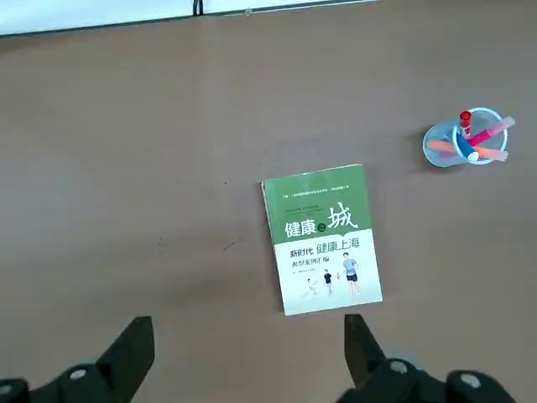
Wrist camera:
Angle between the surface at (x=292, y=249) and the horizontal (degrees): 2
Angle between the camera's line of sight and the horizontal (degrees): 88
